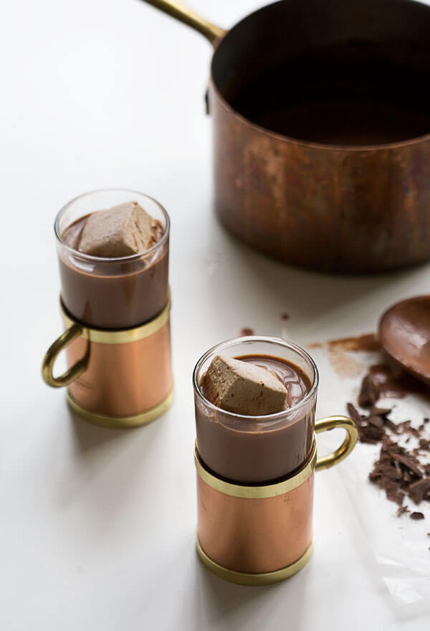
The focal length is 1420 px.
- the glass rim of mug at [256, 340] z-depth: 0.75 metres
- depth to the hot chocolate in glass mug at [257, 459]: 0.71 metres
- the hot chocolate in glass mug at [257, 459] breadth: 0.08 metres
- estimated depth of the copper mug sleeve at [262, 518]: 0.73 metres
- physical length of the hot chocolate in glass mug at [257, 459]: 0.13 metres
